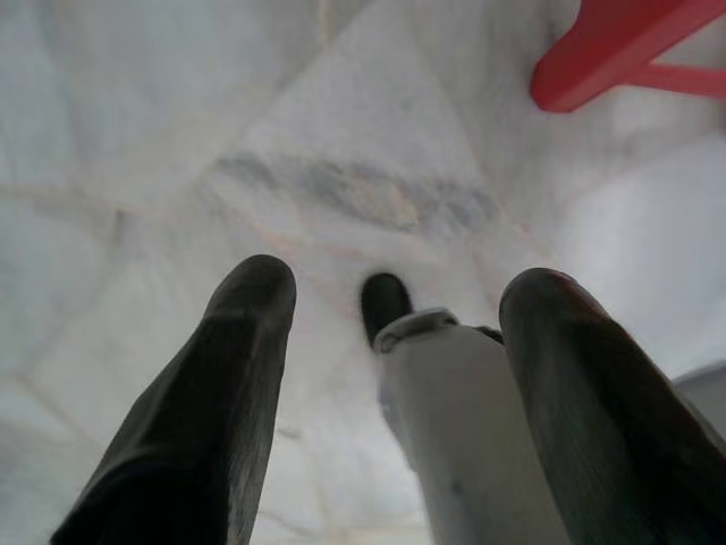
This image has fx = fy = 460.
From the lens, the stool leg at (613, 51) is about 0.466 meters away.
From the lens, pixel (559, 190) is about 0.628 meters away.
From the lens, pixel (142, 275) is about 0.631 meters away.
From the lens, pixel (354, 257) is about 0.629 meters away.
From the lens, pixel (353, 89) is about 0.614 meters away.
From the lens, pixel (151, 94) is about 0.614 meters away.
